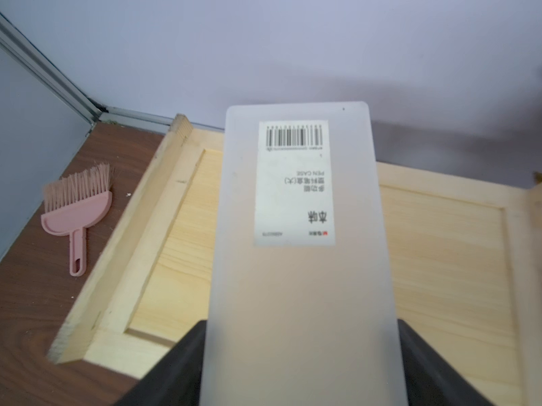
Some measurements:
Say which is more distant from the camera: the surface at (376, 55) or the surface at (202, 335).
surface at (376, 55)

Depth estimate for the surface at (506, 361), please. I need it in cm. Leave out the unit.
12.7

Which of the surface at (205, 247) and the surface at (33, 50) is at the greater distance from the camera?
surface at (33, 50)

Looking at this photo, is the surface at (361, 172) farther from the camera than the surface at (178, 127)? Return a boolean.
False

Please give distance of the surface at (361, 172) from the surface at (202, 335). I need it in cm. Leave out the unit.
8.4

